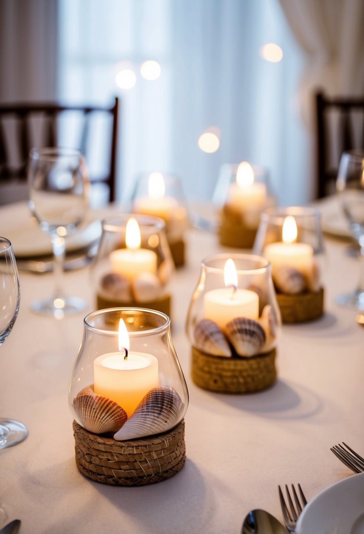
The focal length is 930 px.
**Say the depth of the wine glass seen at 58,213. Use millimeters.**
1056

**depth check: the braided wicker stand seen at 129,457 vs the white pillar candle seen at 133,255, which is farther**
white pillar candle

**The glass votive holder seen at 127,398 is how far from the camera? Use millimeters.**
691

